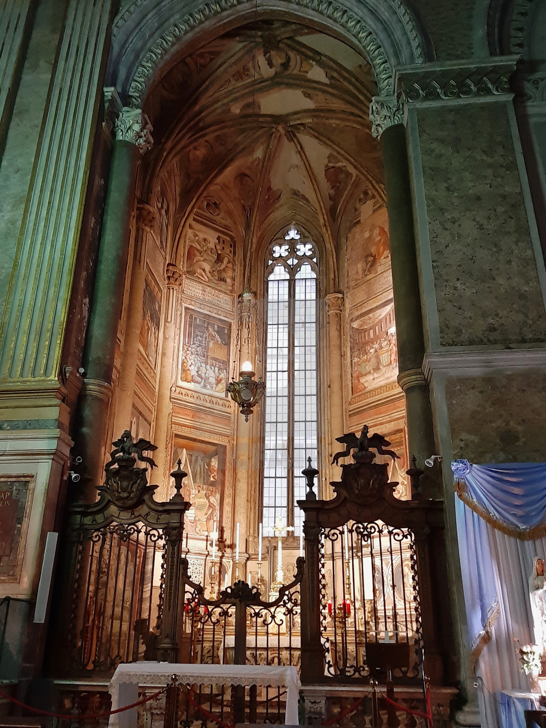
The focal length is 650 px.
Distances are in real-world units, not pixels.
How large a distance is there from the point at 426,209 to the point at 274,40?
763cm

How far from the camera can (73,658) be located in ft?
26.5

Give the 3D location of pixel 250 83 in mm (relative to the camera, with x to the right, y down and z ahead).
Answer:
(-580, -7146, 16562)

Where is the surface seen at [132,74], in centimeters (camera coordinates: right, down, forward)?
(-264, -543, 1214)

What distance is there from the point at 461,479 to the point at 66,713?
537 cm

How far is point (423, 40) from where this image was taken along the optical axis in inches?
448

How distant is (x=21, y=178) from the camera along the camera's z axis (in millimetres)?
10640

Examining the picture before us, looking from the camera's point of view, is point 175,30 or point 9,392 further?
point 175,30

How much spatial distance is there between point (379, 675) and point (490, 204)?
6.78 metres

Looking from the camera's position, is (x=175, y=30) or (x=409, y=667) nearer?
(x=409, y=667)

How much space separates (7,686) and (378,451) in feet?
16.9

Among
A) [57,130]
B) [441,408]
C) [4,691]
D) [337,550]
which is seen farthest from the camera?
[337,550]

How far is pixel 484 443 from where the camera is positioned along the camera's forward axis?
8396mm

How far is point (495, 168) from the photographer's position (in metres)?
10.2

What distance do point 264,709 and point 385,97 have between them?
10.1 metres

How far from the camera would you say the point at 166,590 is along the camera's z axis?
819 centimetres

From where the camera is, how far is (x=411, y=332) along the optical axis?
9.84 meters

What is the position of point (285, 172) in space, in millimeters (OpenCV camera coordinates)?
(395, -5822, 19843)

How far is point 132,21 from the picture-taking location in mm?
12234

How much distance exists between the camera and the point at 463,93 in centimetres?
1087

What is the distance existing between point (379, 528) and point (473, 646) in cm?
174

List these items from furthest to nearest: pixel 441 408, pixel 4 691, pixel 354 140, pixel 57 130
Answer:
pixel 354 140
pixel 57 130
pixel 441 408
pixel 4 691

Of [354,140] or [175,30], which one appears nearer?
[175,30]
